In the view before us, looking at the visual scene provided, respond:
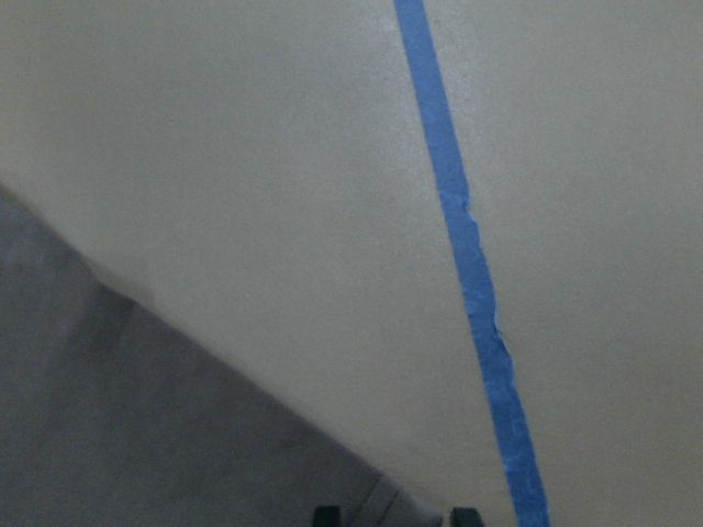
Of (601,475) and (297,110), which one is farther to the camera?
(297,110)

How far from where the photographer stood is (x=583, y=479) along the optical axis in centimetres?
15.1

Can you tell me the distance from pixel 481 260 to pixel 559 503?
76 millimetres

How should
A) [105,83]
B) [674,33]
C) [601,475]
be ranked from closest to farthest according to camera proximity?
[601,475], [674,33], [105,83]

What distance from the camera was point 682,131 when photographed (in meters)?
0.166

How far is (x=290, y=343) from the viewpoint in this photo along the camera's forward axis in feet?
0.551

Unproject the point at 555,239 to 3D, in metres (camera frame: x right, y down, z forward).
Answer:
(0.065, -0.007, 0.164)

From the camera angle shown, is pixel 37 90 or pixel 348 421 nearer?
pixel 348 421

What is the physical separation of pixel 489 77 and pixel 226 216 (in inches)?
4.07

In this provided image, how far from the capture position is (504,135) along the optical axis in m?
0.172

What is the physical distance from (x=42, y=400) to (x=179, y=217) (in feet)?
0.256

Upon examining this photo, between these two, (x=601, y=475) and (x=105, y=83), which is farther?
(x=105, y=83)

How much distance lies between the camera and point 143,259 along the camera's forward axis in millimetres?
179

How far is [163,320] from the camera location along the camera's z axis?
0.572ft

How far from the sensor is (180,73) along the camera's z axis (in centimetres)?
19.0

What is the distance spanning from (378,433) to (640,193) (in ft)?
0.374

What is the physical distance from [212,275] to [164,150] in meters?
0.050

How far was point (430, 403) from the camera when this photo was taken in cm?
16.0

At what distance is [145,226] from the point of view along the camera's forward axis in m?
0.181

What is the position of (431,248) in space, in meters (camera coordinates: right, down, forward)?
(0.026, -0.004, 0.168)

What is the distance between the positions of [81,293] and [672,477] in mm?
199

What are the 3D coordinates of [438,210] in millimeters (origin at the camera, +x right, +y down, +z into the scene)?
(29, -17, 170)

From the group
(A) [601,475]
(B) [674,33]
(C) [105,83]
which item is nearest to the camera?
(A) [601,475]
